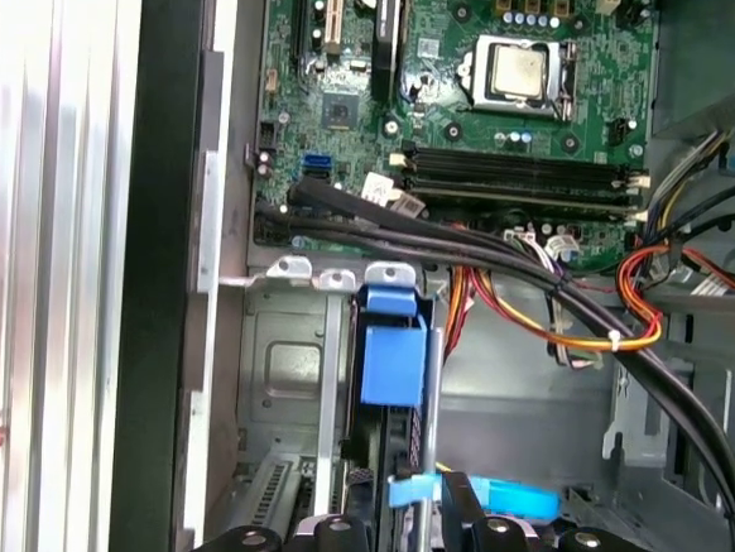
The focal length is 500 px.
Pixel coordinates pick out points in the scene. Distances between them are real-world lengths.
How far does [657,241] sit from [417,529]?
232mm

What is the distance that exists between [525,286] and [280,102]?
19.5cm

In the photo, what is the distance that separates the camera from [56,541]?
322 millimetres

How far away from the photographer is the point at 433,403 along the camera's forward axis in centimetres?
18.0

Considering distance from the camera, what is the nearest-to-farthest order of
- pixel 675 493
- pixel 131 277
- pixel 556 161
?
1. pixel 131 277
2. pixel 675 493
3. pixel 556 161

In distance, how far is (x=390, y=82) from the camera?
25.9cm

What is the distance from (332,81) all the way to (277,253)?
0.111 metres

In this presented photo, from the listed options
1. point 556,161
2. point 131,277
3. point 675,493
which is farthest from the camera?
point 556,161

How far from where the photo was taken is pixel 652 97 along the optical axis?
324mm

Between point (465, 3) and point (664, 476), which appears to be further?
point (465, 3)

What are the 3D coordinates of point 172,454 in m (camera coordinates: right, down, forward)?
(-0.060, 0.054, 0.151)

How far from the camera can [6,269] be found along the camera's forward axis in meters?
0.323

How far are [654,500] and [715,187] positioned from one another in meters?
0.205

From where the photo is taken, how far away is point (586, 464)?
0.327 m

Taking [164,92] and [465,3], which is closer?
[164,92]

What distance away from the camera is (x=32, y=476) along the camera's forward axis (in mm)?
323

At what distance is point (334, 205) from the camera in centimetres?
24.6

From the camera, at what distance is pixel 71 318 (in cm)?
32.3

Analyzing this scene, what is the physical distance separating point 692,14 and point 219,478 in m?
0.375

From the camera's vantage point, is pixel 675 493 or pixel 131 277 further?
pixel 675 493

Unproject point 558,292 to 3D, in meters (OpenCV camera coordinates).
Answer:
(0.098, 0.008, 0.251)

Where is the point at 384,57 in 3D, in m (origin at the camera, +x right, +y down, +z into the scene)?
(0.008, -0.107, 0.246)

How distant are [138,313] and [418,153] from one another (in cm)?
20.2
